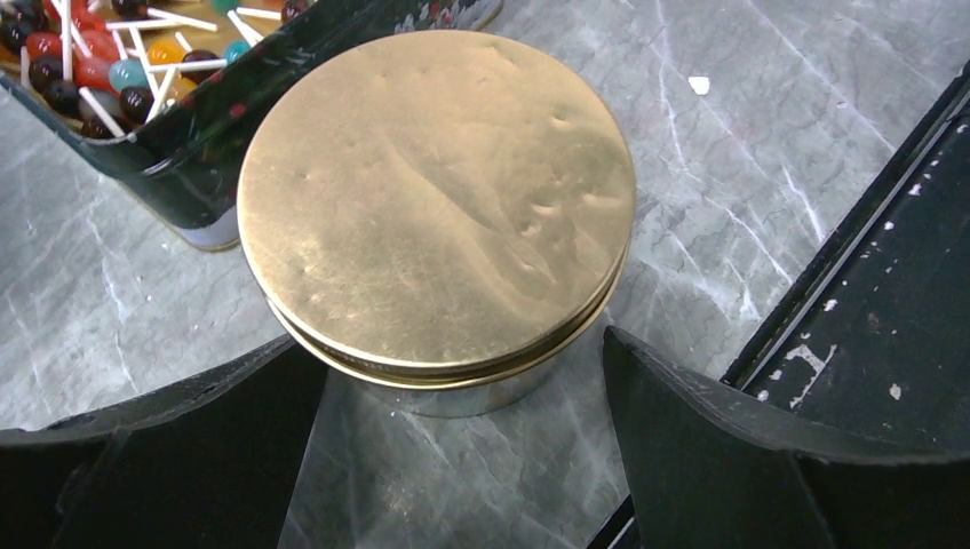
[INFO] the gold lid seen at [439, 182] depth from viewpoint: 10 centimeters
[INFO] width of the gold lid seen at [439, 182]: 8 centimeters
